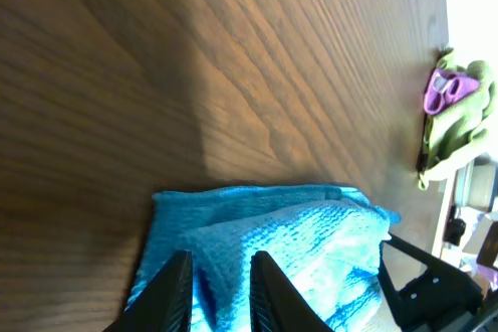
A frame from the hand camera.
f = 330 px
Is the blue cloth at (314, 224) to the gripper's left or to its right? right
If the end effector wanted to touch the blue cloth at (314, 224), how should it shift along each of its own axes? 43 millimetres to the right; 21 millimetres down; 45 millimetres forward
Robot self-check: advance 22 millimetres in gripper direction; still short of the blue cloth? yes
